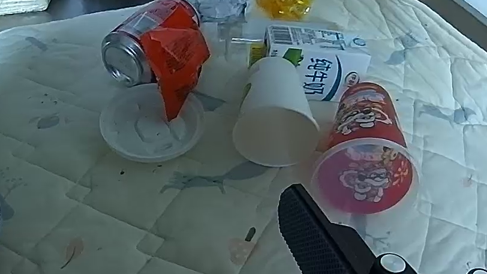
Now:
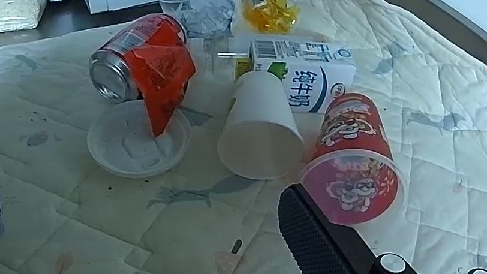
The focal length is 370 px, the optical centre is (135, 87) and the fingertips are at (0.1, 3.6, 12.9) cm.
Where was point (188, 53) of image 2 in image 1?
[203, 37]
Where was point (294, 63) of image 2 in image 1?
[310, 50]
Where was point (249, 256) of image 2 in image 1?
[263, 244]
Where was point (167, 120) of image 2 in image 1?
[181, 104]
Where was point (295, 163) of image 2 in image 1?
[310, 151]
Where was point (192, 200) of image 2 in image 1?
[206, 186]
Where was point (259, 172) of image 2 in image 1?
[274, 159]
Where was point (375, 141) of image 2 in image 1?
[390, 131]
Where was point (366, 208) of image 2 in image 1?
[379, 199]
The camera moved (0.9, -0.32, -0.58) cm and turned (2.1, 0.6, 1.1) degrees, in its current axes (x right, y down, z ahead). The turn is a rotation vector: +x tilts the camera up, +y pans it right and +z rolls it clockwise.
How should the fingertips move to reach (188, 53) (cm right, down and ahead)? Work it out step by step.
In image 1: (203, 37)
Lens distortion: small
With the camera's turn undone = (203, 37) rotated by (-2.1, -0.6, -1.1) degrees = (198, 50)
Parallax in x = 198 - 188 = 10 px
Pixels from centre = 198 - 135 = 63 px
Depth = (focal length * move right - pixels from centre * move ahead) / parallax = (370 * 0.9 - 63 * (-0.58)) / 10 = (333 - (-36.54)) / 10 = 369.54 / 10 = 37.0 cm
Right of the camera = (x - centre x) * depth / focal length = (188 - 135) * 37.0 / 370 = 5.3 cm
Down from the camera = (y - centre y) * depth / focal length = (53 - 87) * 37.0 / 370 = -3.4 cm
From the fingertips = (right, down, depth) - fingertips = (5.3, -3.4, 37.0) - (0.1, 3.6, 12.9) = (5.2, -7.0, 24.1) cm
Between the fingers? no
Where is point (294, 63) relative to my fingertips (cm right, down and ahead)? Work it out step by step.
In image 1: (310, 50)
Lens distortion: too large to triangulate
Estimated depth ~ 33.0 cm
Right of the camera ~ 15.2 cm
Down from the camera ~ -2.4 cm
From the fingertips = (right, down, depth) - fingertips = (15.2, -2.4, 33.0) - (0.1, 3.6, 12.9) = (15.1, -6.0, 20.1) cm
Between the fingers? no
